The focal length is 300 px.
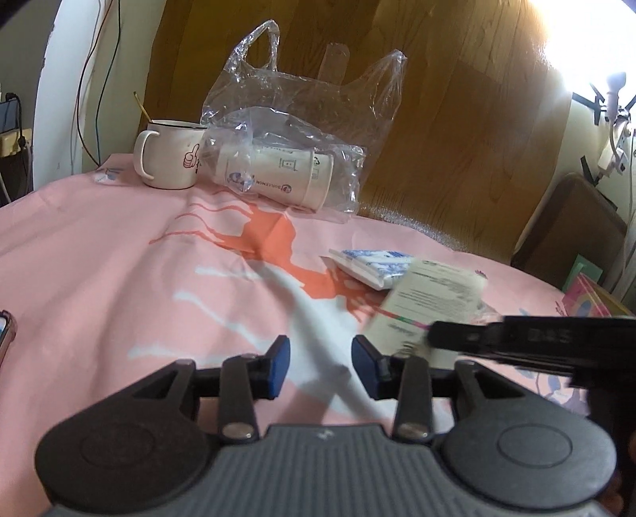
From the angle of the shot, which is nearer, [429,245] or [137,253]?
[137,253]

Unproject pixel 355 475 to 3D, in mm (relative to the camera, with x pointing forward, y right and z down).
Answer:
(46, 6, 39)

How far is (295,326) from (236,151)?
24.3 centimetres

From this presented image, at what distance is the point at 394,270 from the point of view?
0.823ft

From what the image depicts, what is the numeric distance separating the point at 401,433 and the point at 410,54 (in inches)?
18.97

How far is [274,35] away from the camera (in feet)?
1.102

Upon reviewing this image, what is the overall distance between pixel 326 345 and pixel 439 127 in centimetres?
40.4

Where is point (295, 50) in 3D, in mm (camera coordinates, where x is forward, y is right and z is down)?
(350, -44, -331)

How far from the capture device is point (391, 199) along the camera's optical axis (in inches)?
18.85

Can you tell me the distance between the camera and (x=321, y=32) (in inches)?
13.18

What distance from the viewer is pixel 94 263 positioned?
165 mm

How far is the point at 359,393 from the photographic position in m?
0.153

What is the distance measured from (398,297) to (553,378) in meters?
0.196

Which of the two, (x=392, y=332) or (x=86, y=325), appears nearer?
(x=86, y=325)

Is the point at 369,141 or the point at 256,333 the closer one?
the point at 256,333

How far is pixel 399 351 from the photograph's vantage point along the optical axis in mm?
188

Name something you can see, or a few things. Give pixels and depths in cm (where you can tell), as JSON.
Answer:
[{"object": "pink printed bedsheet", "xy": [99, 255], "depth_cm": 17.4}, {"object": "clear plastic bag", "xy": [302, 131]}, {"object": "white handled mug", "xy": [169, 159], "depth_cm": 30.9}, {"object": "white tissue pack", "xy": [366, 267], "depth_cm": 25.2}]

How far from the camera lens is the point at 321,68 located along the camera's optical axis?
35.8 centimetres
